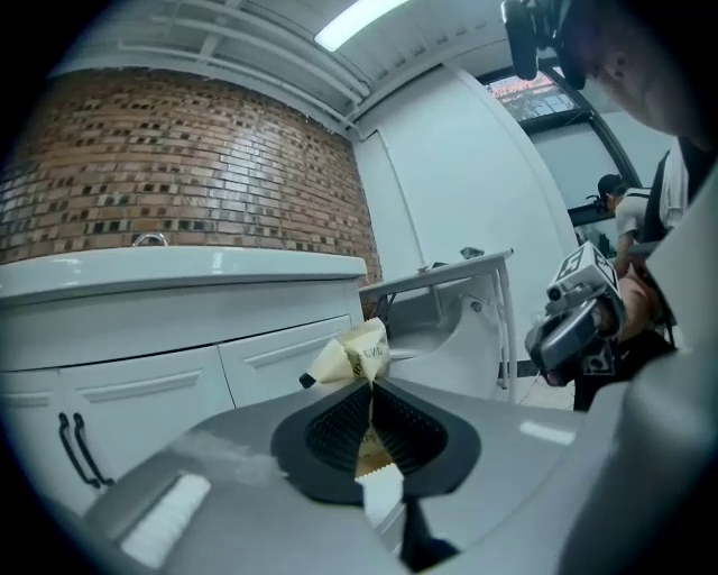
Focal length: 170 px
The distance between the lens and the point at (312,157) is 104.6 centimeters.
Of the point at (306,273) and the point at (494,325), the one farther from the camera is the point at (494,325).
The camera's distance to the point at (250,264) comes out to 24.2 centimeters.
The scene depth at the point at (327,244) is 101.0 centimeters.
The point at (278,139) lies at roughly 85.4 centimeters from the camera.
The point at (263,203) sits 74.7 centimeters from the camera.
